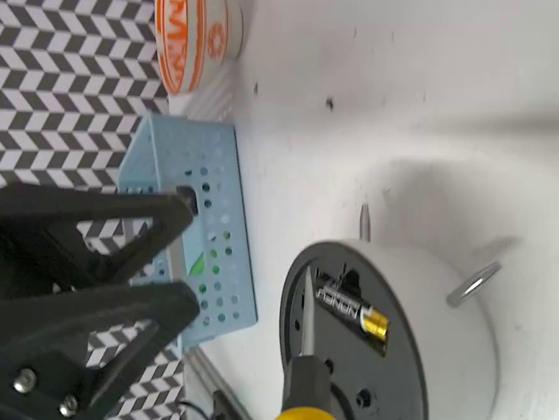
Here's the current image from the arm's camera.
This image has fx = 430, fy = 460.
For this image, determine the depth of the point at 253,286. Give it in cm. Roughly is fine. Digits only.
37
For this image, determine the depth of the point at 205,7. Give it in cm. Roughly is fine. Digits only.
33
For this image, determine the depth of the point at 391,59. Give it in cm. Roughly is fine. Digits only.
21
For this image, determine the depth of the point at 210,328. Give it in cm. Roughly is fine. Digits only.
36
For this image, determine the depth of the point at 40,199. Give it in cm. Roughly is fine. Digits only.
18
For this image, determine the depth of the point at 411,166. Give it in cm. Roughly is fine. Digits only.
21
